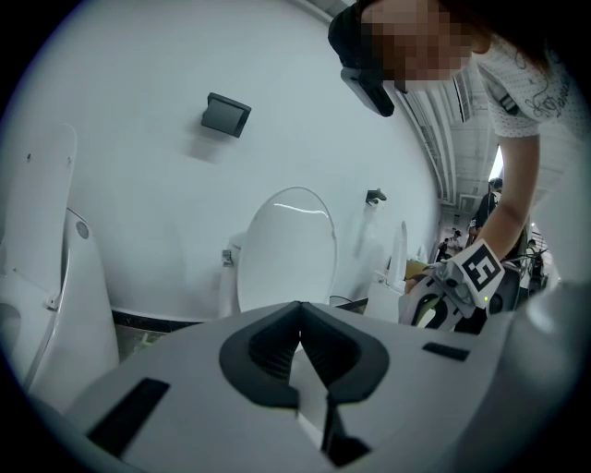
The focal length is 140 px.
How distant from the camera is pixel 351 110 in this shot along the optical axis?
0.758m

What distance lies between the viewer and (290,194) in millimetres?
414

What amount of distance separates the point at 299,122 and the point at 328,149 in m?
0.227

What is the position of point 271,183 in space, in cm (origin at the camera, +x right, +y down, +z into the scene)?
(-12.0, -24.6, 62.3)

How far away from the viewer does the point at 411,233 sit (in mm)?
1828

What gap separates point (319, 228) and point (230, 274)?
314 mm

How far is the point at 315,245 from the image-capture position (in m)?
0.472

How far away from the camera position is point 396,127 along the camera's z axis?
1.115 meters

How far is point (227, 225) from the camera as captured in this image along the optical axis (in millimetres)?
567

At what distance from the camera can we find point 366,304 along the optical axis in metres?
1.427

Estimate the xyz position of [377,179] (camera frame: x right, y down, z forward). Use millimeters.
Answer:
(677, -478, 1047)

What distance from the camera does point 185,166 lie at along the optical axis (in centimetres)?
42.6

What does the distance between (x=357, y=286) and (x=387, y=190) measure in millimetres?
975

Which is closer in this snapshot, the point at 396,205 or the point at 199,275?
the point at 199,275

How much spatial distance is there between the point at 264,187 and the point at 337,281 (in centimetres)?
86.7

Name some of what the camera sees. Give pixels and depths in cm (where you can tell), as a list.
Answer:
- plain white wall (138,185)
- raised oval lid (286,245): 41.1 cm

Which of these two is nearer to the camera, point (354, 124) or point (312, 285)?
point (312, 285)

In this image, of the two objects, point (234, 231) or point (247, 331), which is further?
point (234, 231)
